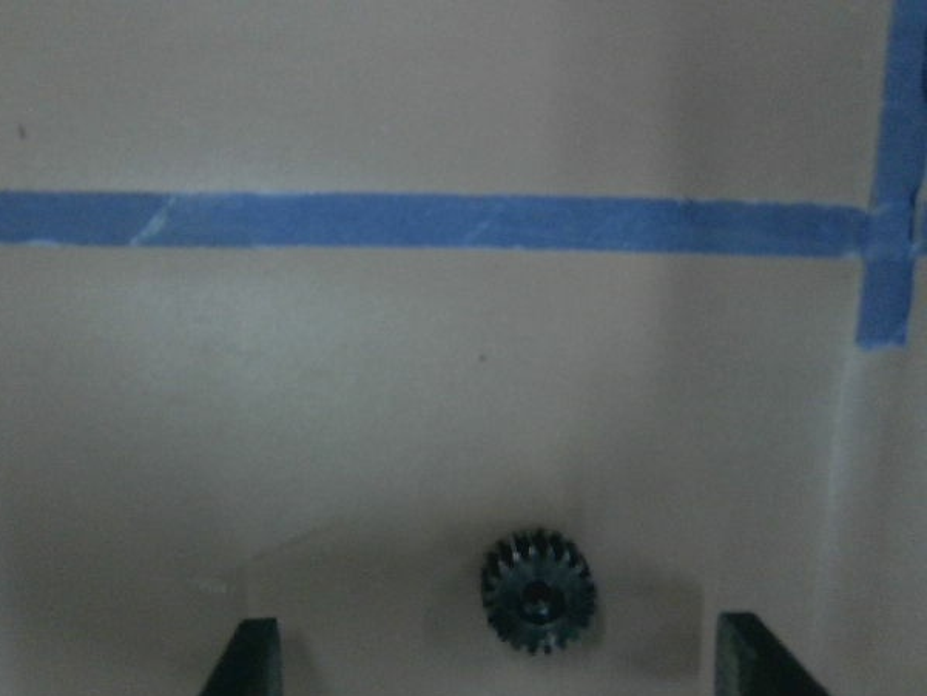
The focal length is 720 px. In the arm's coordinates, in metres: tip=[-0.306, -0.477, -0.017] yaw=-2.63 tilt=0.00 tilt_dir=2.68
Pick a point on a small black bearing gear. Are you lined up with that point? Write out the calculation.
Small black bearing gear: pixel (539, 590)
Where the gripper would land: (493, 629)
Offset right in the picture ≈ 0.008 m
Offset up in the picture ≈ 0.017 m
Picture right, in the arm's axes = (cos(yaw), sin(yaw)) = (cos(-2.63), sin(-2.63)) = (-0.872, -0.490)
Picture up, in the arm's axes = (-sin(yaw), cos(yaw)) = (0.490, -0.872)
Move = offset right · picture right + offset up · picture up = 0.008 · (-0.872, -0.490) + 0.017 · (0.490, -0.872) = (0.001, -0.019) m
Goal = tip + move = (-0.306, -0.477) + (0.001, -0.019) = (-0.305, -0.496) m
Distance to move = √(0.001² + (-0.019)²) = 0.019 m
Lined up (within 0.02 m)? 0.019 < 0.02, so yes
